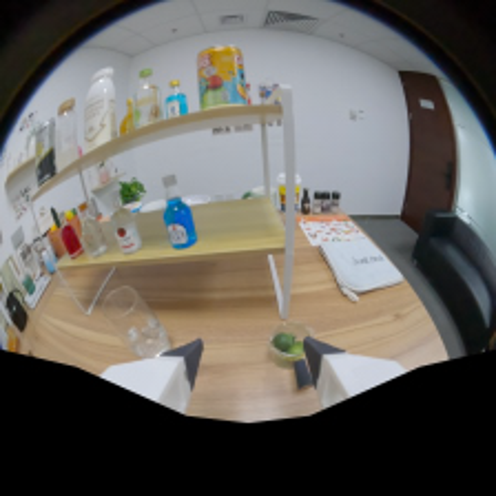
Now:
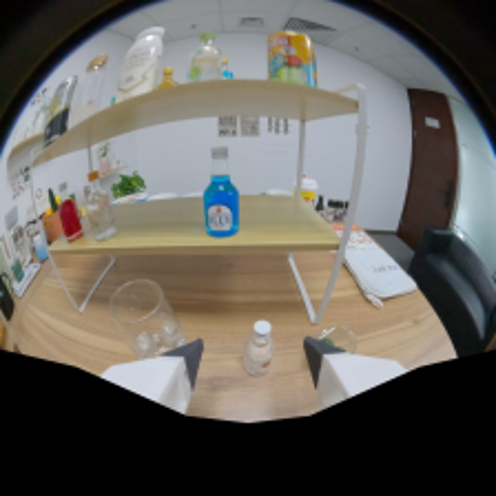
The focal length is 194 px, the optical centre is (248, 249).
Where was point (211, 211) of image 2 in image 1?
[169, 229]
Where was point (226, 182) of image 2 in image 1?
[178, 203]
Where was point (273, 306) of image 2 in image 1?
[247, 302]
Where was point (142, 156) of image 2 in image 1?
[140, 161]
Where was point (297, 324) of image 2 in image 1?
[266, 318]
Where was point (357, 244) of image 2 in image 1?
[343, 235]
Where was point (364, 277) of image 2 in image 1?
[340, 271]
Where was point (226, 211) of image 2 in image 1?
[180, 228]
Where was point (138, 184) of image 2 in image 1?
[138, 190]
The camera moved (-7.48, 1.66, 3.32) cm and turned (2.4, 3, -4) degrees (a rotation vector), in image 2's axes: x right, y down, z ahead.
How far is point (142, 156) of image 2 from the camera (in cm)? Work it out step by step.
In image 1: (140, 161)
Lens distortion: too large to triangulate
Depth: about 167.3 cm
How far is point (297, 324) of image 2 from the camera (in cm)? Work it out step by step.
In image 1: (266, 318)
Lens distortion: too large to triangulate
Depth: about 30.1 cm
